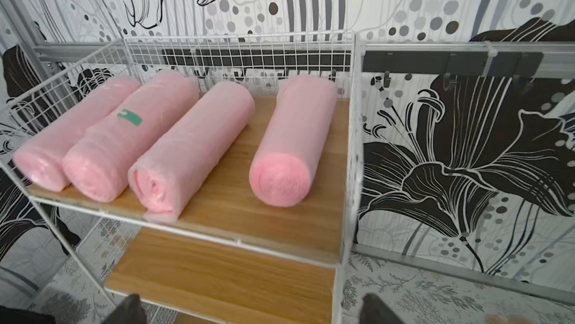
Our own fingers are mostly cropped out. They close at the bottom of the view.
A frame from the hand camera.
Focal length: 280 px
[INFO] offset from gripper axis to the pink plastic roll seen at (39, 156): 17.9cm left and 2.2cm down
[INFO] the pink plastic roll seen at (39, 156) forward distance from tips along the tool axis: 14.3cm
